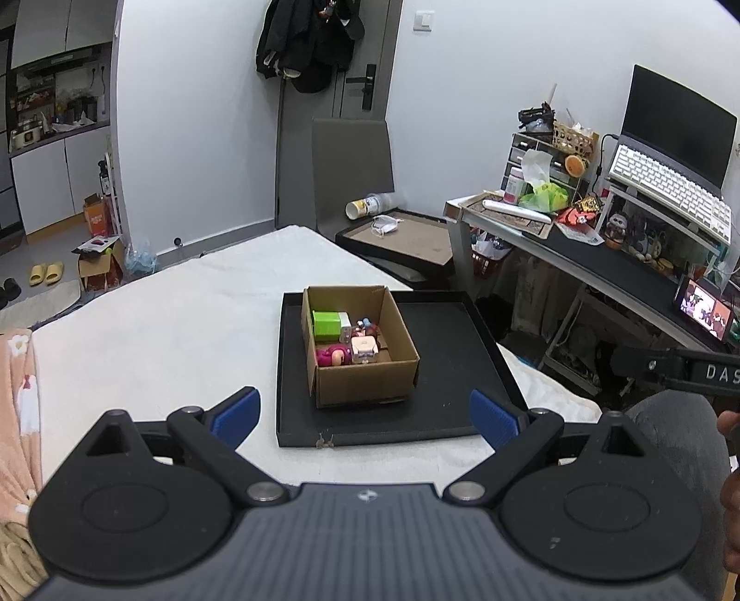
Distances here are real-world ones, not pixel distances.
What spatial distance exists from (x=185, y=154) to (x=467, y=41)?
1323 millimetres

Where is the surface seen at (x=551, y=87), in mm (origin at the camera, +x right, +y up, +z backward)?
(540, 648, -738)

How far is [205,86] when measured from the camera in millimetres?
1244

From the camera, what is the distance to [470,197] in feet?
2.391

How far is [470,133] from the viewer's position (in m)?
1.002

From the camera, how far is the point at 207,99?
4.244 feet

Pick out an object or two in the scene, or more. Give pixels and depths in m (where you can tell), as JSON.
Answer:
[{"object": "shallow black tray", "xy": [458, 370], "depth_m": 0.598}, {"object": "pale cube toy", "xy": [364, 348], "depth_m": 0.553}, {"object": "green block", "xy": [326, 324], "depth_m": 0.579}, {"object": "brown cardboard box", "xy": [366, 379], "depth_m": 0.471}, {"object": "peach blanket", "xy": [19, 416]}]

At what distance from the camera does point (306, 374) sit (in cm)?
54.9

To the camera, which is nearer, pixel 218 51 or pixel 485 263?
pixel 485 263

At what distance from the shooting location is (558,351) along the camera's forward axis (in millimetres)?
906

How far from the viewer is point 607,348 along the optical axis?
865mm

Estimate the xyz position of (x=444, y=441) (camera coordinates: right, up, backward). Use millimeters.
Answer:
(116, -196, -475)

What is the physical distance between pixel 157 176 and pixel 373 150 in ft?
3.357

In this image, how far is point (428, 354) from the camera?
24.49 inches

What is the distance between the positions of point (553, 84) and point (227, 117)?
1.448m

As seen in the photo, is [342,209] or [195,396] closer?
[195,396]

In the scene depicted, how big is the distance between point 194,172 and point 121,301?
1.094 m

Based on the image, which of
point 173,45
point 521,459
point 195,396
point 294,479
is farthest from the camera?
point 173,45
